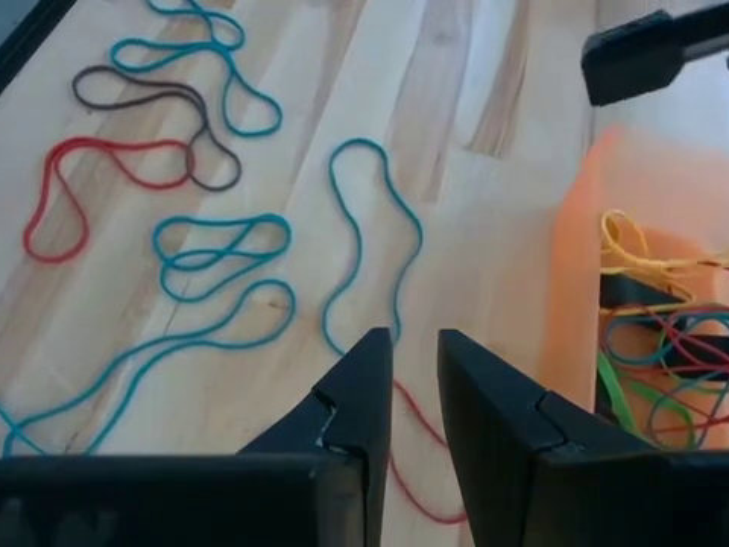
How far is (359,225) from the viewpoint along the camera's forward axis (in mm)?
295

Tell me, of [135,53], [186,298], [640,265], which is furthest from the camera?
[135,53]

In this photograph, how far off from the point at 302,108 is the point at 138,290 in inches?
6.10

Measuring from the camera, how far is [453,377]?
9.3cm

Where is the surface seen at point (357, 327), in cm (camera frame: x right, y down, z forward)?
(-0.4, 2.9, 26.8)

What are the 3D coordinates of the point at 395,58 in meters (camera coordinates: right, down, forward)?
(0.023, -0.156, 0.358)

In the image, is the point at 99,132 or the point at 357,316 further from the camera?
the point at 99,132

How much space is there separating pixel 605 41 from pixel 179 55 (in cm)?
26.9

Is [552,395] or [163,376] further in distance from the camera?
[163,376]

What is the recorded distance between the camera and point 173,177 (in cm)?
29.3

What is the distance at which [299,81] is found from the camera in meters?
0.34

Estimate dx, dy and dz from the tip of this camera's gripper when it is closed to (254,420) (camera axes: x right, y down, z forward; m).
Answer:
(-0.067, 0.053, 0.134)

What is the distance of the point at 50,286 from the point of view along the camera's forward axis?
258mm

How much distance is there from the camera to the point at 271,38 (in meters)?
0.35

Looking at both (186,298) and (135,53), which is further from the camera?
(135,53)

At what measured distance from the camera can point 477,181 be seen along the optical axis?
0.32 meters

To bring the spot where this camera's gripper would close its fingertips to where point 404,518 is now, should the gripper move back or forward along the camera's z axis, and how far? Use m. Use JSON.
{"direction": "forward", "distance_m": 0.123}

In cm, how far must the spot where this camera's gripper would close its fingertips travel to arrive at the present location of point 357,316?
16.3

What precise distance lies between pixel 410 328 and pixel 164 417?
0.13 meters

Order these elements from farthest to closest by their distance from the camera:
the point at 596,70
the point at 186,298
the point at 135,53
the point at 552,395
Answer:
the point at 135,53 → the point at 186,298 → the point at 596,70 → the point at 552,395

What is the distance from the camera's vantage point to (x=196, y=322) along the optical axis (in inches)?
10.20

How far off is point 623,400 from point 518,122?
0.20 m

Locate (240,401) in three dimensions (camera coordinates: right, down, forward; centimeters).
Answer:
(-6.1, 6.3, 24.5)

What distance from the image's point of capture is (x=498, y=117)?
0.35 meters

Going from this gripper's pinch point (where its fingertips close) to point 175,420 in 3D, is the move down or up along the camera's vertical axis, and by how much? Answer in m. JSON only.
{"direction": "down", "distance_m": 0.052}

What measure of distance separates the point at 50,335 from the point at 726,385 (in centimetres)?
34.1

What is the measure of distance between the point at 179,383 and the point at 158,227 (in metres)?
0.09
